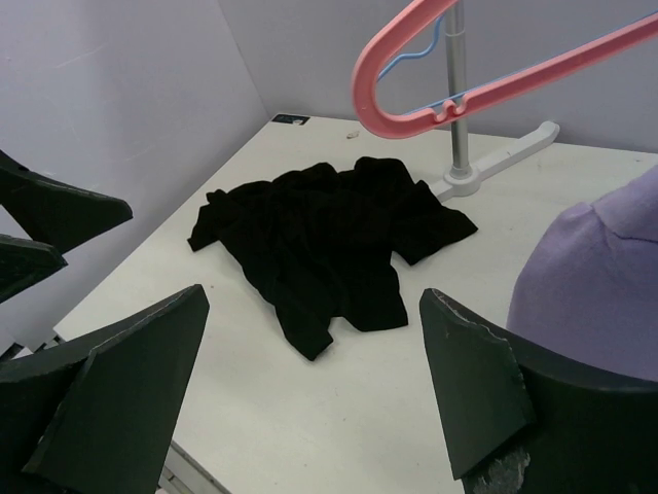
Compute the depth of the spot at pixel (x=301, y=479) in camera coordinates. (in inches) 17.5 in.
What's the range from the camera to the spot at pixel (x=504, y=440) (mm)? 80 mm.
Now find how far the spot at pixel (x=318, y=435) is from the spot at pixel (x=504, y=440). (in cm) 43.2 cm.
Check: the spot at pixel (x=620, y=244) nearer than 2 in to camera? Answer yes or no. No.
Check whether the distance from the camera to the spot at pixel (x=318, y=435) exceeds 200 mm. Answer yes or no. Yes.
